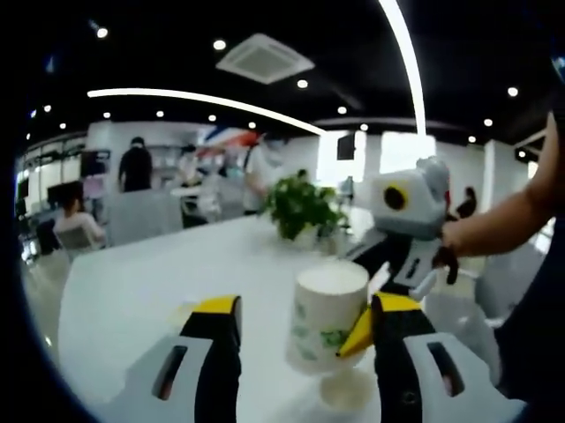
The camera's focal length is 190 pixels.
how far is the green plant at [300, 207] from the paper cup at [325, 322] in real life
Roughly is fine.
about 63 centimetres
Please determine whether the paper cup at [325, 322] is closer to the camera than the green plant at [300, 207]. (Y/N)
Y
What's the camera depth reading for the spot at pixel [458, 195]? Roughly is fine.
about 378 centimetres
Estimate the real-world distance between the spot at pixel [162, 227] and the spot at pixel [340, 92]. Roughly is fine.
about 371 centimetres
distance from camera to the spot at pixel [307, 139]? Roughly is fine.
about 647 centimetres
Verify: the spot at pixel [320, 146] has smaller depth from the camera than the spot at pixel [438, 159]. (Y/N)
N
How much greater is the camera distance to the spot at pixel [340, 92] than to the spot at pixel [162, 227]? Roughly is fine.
about 221 centimetres
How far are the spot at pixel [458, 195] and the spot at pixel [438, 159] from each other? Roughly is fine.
about 551 centimetres
